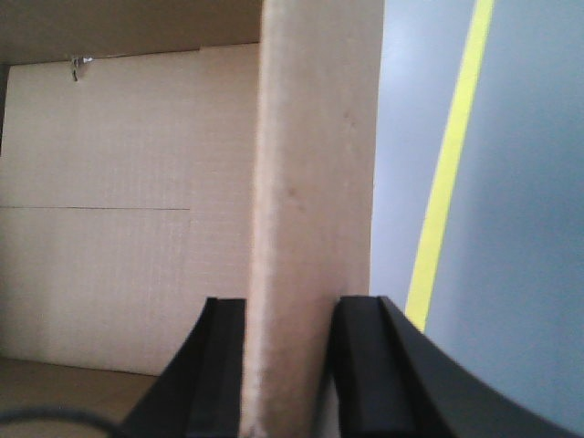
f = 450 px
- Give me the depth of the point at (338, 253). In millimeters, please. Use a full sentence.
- The estimated depth of the point at (338, 253) from the camera is 123 mm.
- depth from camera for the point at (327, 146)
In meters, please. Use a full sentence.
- The camera is separated from the point at (327, 146) by 0.110 m.
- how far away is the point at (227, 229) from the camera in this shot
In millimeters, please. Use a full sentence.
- The camera sees the point at (227, 229) at a depth of 339 mm.
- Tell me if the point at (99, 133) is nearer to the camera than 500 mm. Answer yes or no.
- yes
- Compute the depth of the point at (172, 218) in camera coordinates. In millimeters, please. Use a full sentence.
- The range from the camera to the point at (172, 218) is 357 mm.
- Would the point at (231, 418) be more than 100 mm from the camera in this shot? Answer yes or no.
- no
